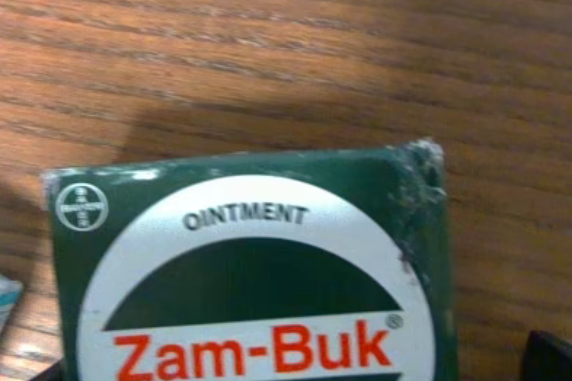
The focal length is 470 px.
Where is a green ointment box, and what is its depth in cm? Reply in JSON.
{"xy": [255, 266], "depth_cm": 7.1}
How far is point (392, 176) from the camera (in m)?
0.07
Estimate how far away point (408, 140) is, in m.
0.10
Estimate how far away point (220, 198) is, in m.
0.07
